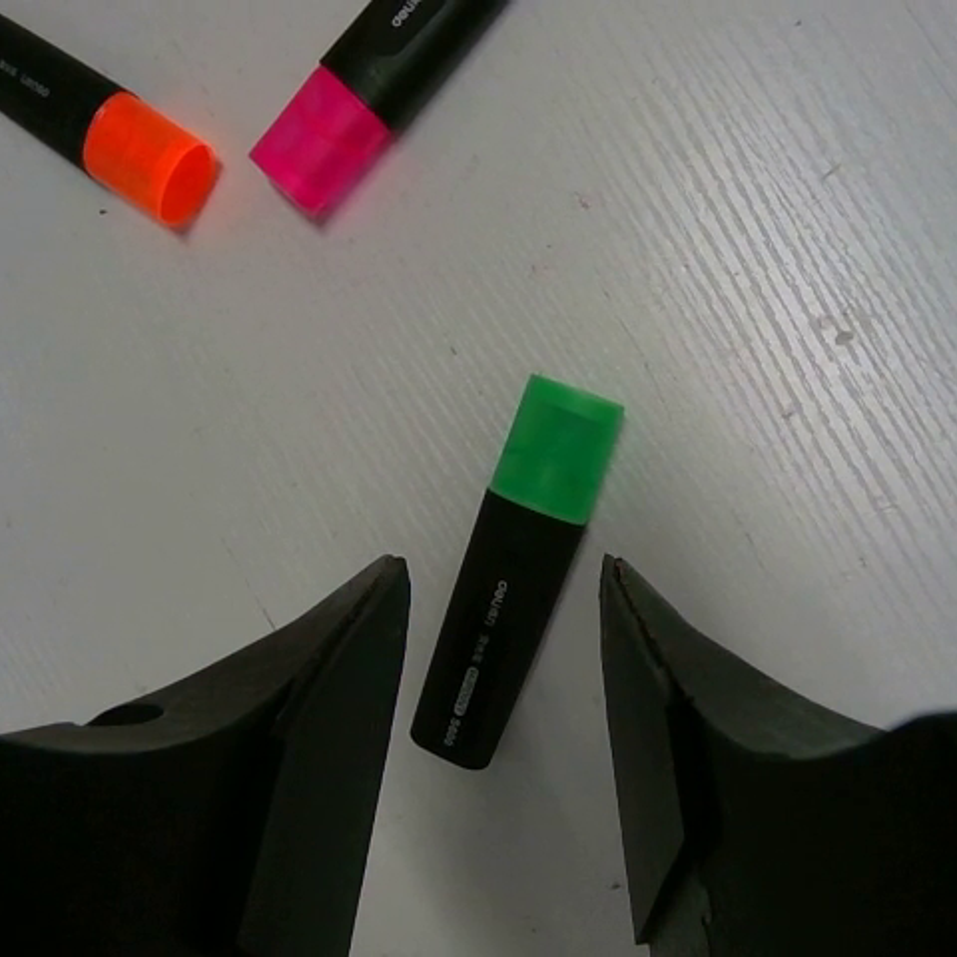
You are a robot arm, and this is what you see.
[INFO] the green-capped marker @ column 515, row 599 actual length: 104 millimeters
[INFO] the orange-capped marker @ column 76, row 120 depth estimate: 226 millimeters
[INFO] gripper opening for the green-capped marker @ column 515, row 599: 27 millimeters
[INFO] estimated 3D distance, the pink-capped marker @ column 373, row 92 to the orange-capped marker @ column 76, row 120: 93 millimeters
